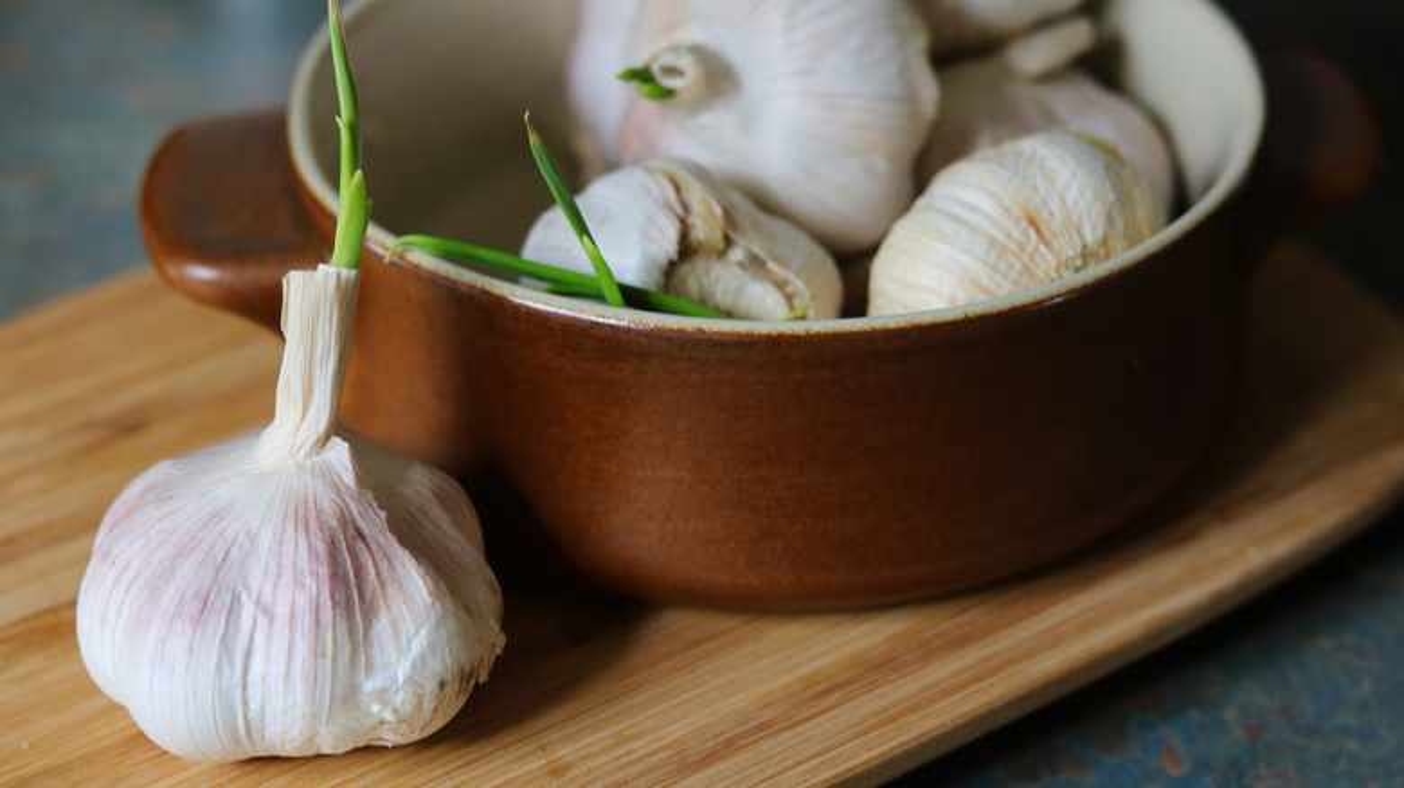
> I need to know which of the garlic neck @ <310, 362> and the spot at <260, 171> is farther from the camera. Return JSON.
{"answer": "spot at <260, 171>"}
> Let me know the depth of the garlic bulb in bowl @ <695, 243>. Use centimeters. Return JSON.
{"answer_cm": 32.5}
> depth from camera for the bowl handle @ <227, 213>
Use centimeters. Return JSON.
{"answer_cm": 35.5}
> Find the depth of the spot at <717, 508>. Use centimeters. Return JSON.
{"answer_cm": 31.7}
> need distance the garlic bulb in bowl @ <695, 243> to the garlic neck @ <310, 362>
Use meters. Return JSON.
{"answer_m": 0.059}
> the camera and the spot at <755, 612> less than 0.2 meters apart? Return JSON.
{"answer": false}
